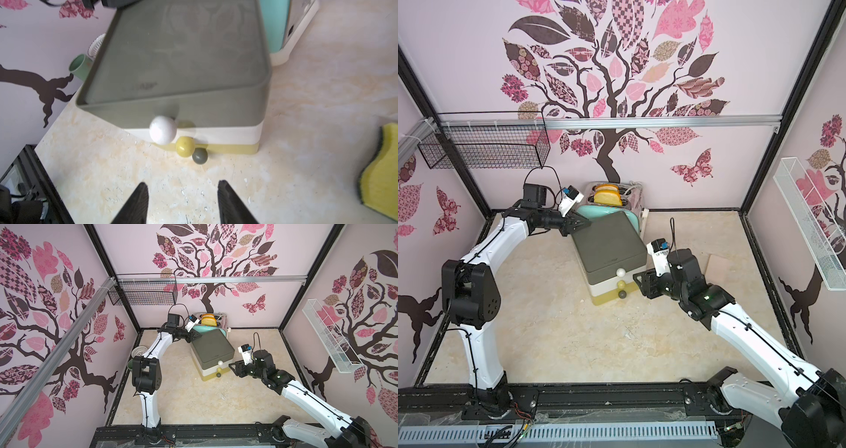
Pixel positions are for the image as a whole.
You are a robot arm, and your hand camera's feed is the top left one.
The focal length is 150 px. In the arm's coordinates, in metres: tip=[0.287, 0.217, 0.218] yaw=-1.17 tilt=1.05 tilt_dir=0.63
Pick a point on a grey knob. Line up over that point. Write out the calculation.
Grey knob: at (199, 156)
Spot straight below the gripper: (228, 199)
Error right in the image ≈ -0.033 m
Error up in the image ≈ 0.060 m
Image right, in the arm's axes = (cos(yaw), sin(yaw)) = (cos(-1.17), sin(-1.17)) = (0.390, -0.921)
Image up, in the arm's axes = (-sin(yaw), cos(yaw)) = (0.921, 0.390)
Move = error right · image right + error up · image up = -0.033 · (0.390, -0.921) + 0.060 · (0.921, 0.390) = (0.042, 0.054) m
Target = tip + move = (0.287, 0.217) + (0.042, 0.054) = (0.329, 0.271) m
Distance to move = √(0.042² + 0.054²) = 0.068 m
Lined up already (within 0.02 m)? 0.068 ≥ 0.02, so no
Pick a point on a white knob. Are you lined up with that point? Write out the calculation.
White knob: at (163, 130)
Spot straight below the gripper: (228, 199)
Error right in the image ≈ -0.024 m
Error up in the image ≈ 0.047 m
Image right, in the arm's axes = (cos(yaw), sin(yaw)) = (cos(-1.17), sin(-1.17)) = (0.390, -0.921)
Image up, in the arm's axes = (-sin(yaw), cos(yaw)) = (0.921, 0.390)
Move = error right · image right + error up · image up = -0.024 · (0.390, -0.921) + 0.047 · (0.921, 0.390) = (0.034, 0.040) m
Target = tip + move = (0.287, 0.217) + (0.034, 0.040) = (0.321, 0.257) m
Distance to move = √(0.034² + 0.040²) = 0.052 m
Lined up (within 0.02 m)? 0.052 ≥ 0.02, so no
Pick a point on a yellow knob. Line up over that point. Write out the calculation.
Yellow knob: at (184, 147)
Spot straight below the gripper: (228, 199)
Error right in the image ≈ -0.034 m
Error up in the image ≈ 0.056 m
Image right, in the arm's axes = (cos(yaw), sin(yaw)) = (cos(-1.17), sin(-1.17)) = (0.390, -0.921)
Image up, in the arm's axes = (-sin(yaw), cos(yaw)) = (0.921, 0.390)
Move = error right · image right + error up · image up = -0.034 · (0.390, -0.921) + 0.056 · (0.921, 0.390) = (0.038, 0.053) m
Target = tip + move = (0.287, 0.217) + (0.038, 0.053) = (0.325, 0.270) m
Distance to move = √(0.038² + 0.053²) = 0.065 m
Lined up already (within 0.02 m)? 0.065 ≥ 0.02, so no
